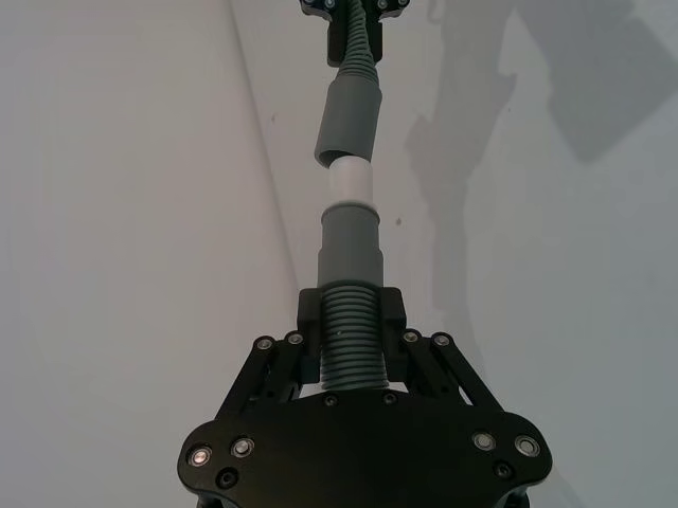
Pixel [390, 108] sits deeper in the scene than the cuff at [349, 116], by 16 centimeters.
Between pixel [514, 88] and pixel [353, 220], the more distant from the lens is pixel [514, 88].
Pixel [155, 151] lies at roughly 48 centimeters from the camera.
Out of pixel [517, 374] and pixel [459, 57], the one further from the camera is pixel [459, 57].
The z-distance from the camera to pixel [581, 484] is 19 centimeters.
The distance separating the cuff at [349, 116] and pixel [517, 374] is roughly 16 centimeters.
The distance of pixel [581, 484] from pixel [390, 108] is about 28 centimeters.
